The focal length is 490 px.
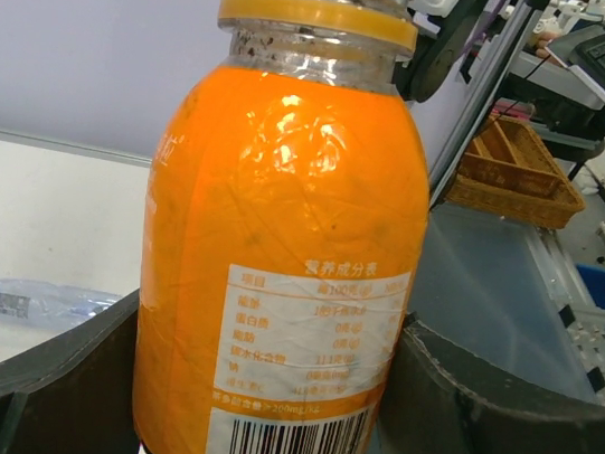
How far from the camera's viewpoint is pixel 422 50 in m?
0.461

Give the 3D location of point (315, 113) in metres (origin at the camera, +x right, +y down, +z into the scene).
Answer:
(0.002, -0.020, 0.085)

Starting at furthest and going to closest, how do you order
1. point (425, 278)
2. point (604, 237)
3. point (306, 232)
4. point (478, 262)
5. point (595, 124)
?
point (604, 237)
point (595, 124)
point (478, 262)
point (425, 278)
point (306, 232)

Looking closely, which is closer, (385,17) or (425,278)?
(385,17)

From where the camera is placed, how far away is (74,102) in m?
0.843

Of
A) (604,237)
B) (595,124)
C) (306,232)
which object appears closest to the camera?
(306,232)

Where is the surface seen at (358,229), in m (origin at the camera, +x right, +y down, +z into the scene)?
(0.010, 0.001, 0.086)

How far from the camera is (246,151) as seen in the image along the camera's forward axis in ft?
0.274

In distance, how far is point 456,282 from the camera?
831 mm

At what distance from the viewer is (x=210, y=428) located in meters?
0.095

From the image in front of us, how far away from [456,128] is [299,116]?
32.21 inches

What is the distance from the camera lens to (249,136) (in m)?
0.084

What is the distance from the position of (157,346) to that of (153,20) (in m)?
0.766

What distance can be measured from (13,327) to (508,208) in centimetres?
88.5

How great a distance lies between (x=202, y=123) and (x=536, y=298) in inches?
34.97

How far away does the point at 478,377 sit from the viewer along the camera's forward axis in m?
0.082

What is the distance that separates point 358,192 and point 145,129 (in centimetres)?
86.5

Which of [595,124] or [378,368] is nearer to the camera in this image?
[378,368]

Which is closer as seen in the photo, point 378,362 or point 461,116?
point 378,362

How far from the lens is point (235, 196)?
0.083m

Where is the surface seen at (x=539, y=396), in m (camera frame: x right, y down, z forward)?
(0.035, 0.025, 0.071)

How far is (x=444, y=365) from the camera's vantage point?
0.289 feet

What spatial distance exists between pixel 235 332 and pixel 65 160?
2.730ft
